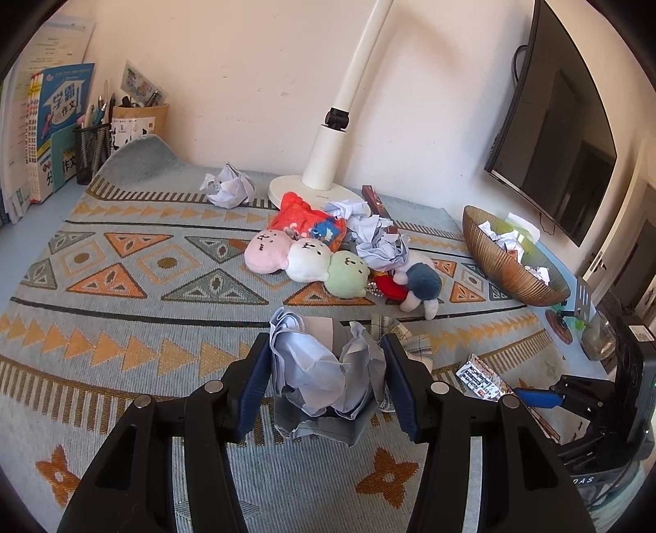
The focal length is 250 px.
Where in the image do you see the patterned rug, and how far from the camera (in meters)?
(123, 320), 0.136 meters

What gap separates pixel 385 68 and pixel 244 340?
46.3cm

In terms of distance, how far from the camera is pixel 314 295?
21.9 cm

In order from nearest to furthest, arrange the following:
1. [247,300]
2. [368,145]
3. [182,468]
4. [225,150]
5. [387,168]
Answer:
[182,468] < [247,300] < [225,150] < [368,145] < [387,168]

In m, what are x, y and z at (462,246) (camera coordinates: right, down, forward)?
(0.270, -0.055, 0.444)

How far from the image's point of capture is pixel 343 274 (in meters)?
0.21

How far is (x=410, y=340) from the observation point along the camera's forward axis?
0.19 metres

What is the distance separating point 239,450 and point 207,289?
0.12 m

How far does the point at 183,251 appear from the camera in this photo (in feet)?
0.69

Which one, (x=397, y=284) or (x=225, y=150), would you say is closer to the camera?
(x=397, y=284)

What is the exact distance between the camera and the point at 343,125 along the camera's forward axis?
0.33m

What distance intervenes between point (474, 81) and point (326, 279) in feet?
1.75

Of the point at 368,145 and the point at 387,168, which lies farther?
the point at 387,168

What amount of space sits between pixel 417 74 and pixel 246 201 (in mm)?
388

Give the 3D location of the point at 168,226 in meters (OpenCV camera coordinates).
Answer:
(-0.169, -0.051, 0.231)

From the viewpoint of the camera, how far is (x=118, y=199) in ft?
0.79

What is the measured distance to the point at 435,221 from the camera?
1.614ft

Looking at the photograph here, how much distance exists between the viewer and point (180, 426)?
0.194ft
